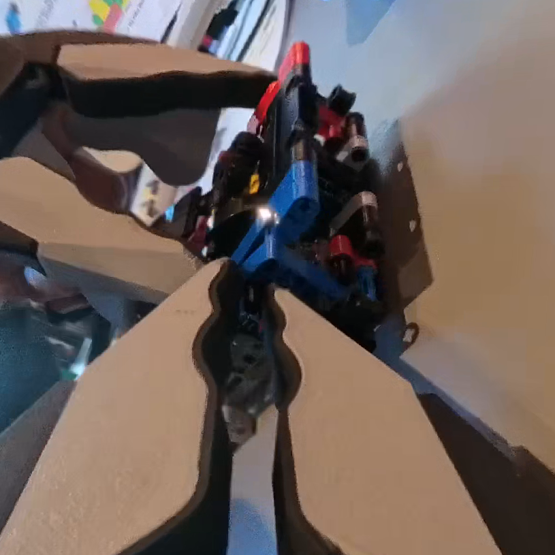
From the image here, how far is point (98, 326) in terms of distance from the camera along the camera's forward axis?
393 mm

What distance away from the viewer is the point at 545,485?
98mm

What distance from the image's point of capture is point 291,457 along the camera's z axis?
7.9 centimetres

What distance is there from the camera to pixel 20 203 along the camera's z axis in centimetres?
16.9

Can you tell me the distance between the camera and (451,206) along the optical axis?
0.16 metres

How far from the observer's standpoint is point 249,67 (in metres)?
0.22

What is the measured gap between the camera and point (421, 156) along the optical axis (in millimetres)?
190
